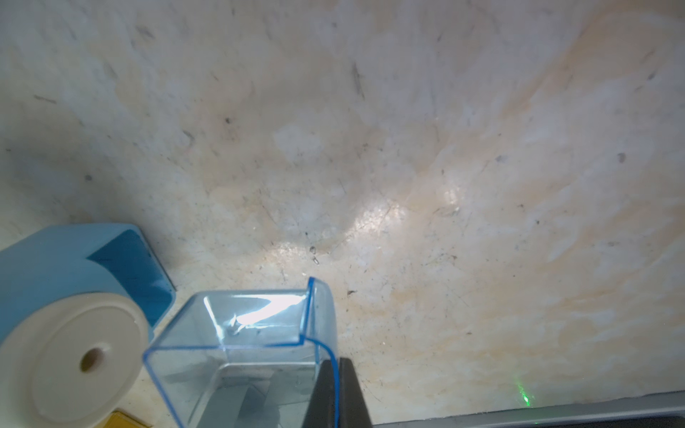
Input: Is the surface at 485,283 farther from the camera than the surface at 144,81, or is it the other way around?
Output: The surface at 485,283
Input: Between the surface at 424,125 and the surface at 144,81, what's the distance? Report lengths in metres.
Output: 0.111 m
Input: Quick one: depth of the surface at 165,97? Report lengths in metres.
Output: 0.097 m
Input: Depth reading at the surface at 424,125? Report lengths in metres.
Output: 0.095 m
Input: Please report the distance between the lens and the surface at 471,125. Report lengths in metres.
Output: 0.093 m
